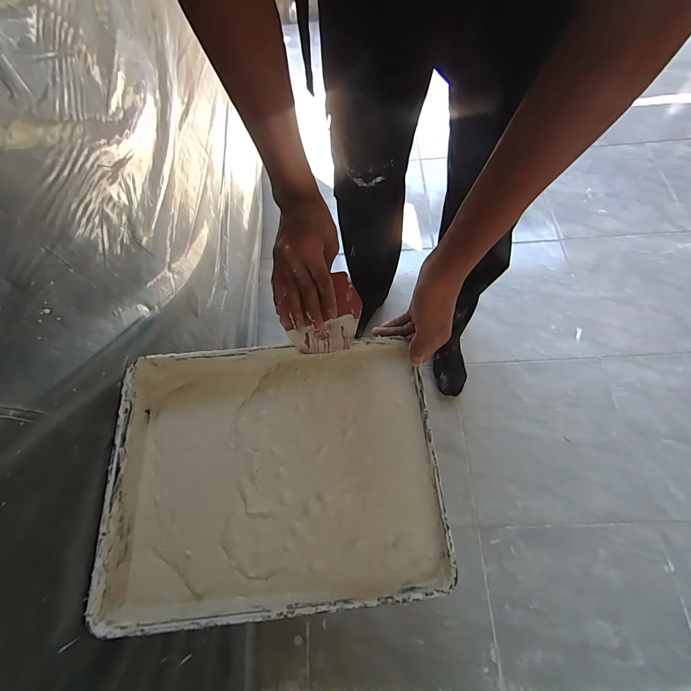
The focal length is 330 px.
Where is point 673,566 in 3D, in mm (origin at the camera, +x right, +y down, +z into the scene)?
(696, 470, 703)

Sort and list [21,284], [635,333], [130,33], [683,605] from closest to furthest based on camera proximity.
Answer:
[21,284] → [130,33] → [683,605] → [635,333]

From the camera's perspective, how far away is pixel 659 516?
736 millimetres

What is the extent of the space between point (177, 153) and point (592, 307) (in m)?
1.100

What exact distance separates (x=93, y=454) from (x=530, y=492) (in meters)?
0.855

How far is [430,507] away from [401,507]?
3.0cm

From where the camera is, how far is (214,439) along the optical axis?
1.335 feet

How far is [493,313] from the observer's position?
3.221ft

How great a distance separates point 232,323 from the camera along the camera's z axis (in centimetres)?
75.1

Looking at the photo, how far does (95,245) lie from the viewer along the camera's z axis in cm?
36.7

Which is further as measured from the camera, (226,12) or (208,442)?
(208,442)

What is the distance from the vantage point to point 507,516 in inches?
30.38

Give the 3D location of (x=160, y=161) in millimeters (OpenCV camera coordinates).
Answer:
(-289, -289, 519)

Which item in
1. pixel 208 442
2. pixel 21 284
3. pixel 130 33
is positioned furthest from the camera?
pixel 130 33

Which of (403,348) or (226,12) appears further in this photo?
(403,348)

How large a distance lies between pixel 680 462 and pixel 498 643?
60.3 centimetres

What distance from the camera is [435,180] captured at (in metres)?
1.163

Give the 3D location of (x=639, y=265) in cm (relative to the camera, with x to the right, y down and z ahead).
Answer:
(89.5, -24.2, 100.8)

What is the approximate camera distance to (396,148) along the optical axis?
539 mm

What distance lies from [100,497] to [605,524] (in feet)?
3.130

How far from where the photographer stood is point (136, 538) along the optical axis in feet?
1.210

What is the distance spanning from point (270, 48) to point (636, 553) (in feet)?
3.602

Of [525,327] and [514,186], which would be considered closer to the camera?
[514,186]
